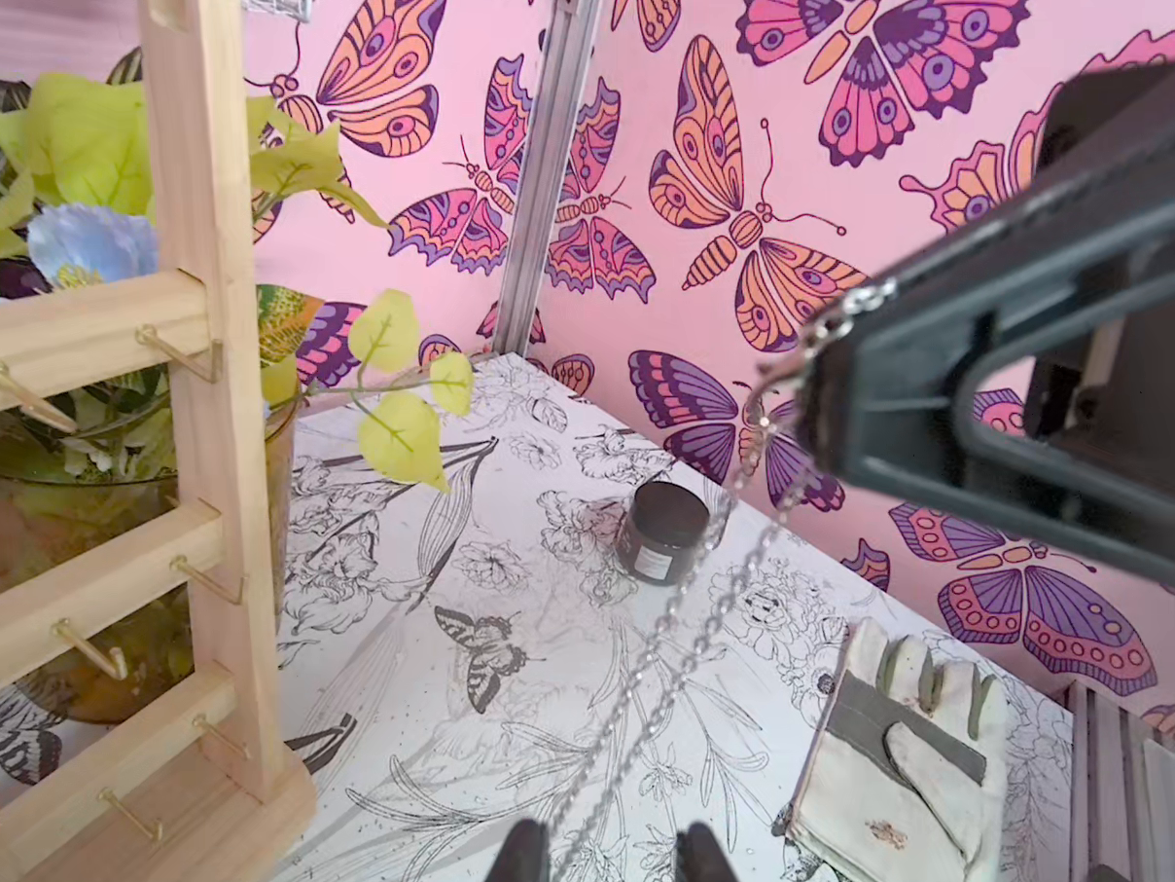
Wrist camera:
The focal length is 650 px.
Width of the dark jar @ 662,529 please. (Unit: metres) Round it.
0.06 metres
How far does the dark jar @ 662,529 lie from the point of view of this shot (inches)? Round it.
22 inches
